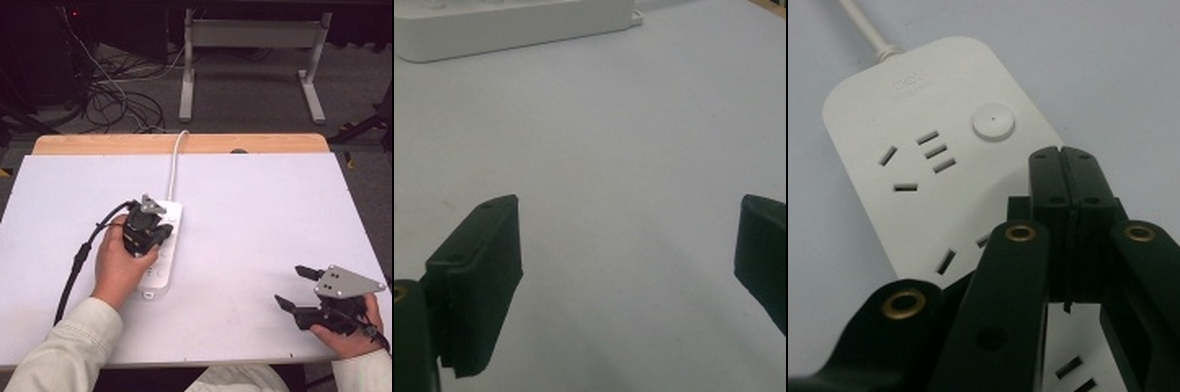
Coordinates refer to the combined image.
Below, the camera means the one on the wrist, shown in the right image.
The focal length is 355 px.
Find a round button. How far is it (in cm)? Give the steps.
Position in the image: (994, 123)
Opposite edges: (973, 121), (1014, 121)
Apparent size = 1014 - 973 = 41 px
Physical size ≈ 1.4 cm
Distance = focal length * physical size / apparent size = 355 * 1.4 / 41 = 12.1 cm
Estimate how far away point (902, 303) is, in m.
0.063
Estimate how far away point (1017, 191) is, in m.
0.113
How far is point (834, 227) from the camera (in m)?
0.138
